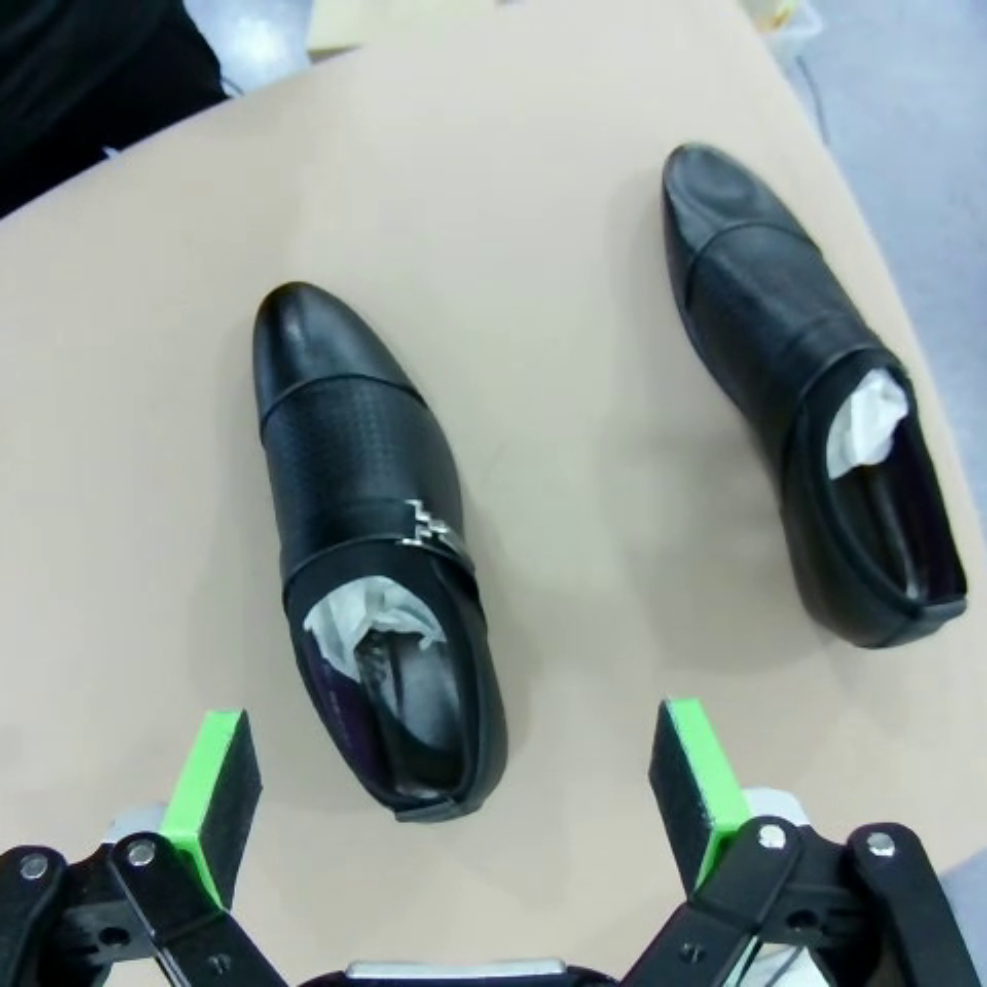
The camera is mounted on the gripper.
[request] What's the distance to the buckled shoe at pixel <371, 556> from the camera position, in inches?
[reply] Roughly 11.6 in.
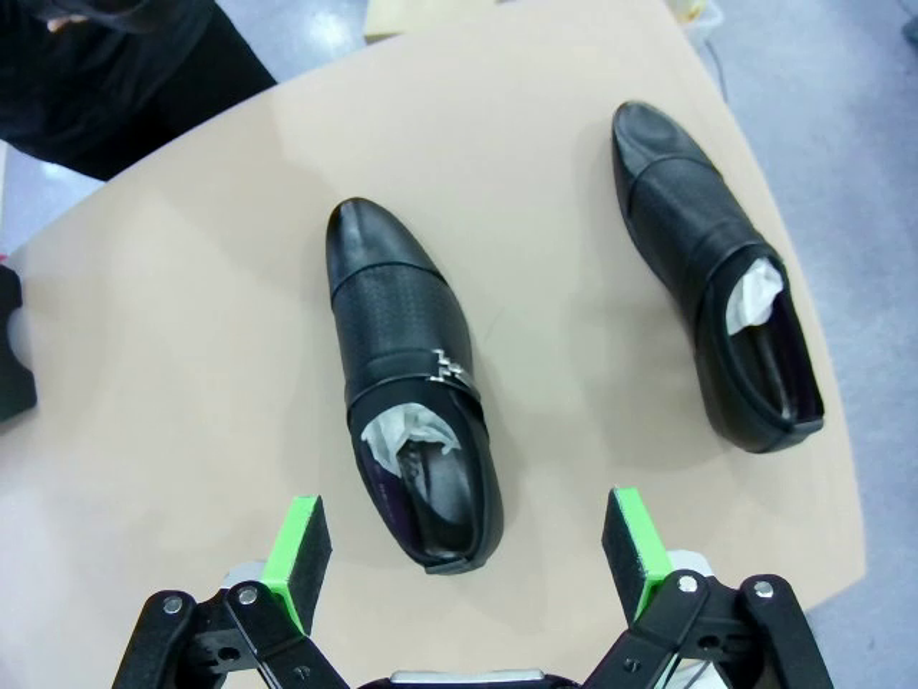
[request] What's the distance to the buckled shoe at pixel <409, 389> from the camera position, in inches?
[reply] Roughly 11.6 in.
